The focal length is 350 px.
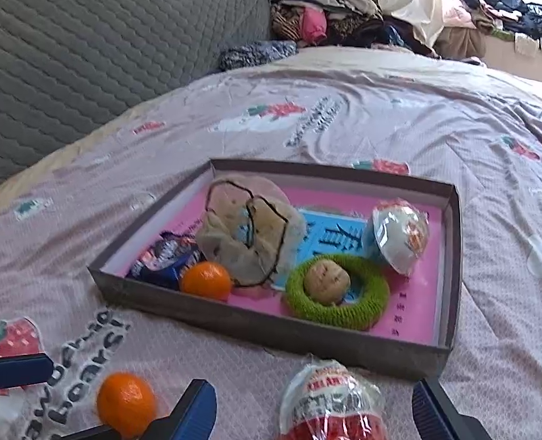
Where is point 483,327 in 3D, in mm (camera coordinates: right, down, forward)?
(156, 74, 212)

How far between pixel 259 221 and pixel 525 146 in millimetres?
497

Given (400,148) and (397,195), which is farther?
(400,148)

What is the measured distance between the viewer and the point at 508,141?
1.581 feet

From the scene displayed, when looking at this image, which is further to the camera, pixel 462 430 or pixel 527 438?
pixel 527 438

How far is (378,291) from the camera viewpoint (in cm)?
22.8

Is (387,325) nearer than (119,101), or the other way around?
(387,325)

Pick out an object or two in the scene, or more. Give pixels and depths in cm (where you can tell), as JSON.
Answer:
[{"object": "blue-and-white egg toy", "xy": [400, 235], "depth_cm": 23.8}, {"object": "green ring", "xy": [337, 296]}, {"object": "red egg toy", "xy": [333, 432], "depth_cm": 12.6}, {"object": "dark snack pack", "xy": [164, 259], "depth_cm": 28.5}, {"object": "tray", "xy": [275, 336], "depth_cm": 21.9}, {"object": "beige drawstring pouch", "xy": [249, 237], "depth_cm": 28.7}]

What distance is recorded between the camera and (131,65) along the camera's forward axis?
0.966 metres

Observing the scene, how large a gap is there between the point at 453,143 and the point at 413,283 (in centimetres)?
33.9

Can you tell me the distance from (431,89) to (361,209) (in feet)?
1.880

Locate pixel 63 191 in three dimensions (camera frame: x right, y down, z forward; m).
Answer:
(-0.346, -0.065, 0.509)

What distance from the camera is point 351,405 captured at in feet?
0.447

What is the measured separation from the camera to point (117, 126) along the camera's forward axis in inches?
30.52

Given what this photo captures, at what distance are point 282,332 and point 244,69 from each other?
1.180 meters

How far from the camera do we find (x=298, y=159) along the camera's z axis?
48.4 cm

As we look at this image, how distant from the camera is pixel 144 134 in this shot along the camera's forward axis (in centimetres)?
66.2

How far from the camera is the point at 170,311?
255 mm
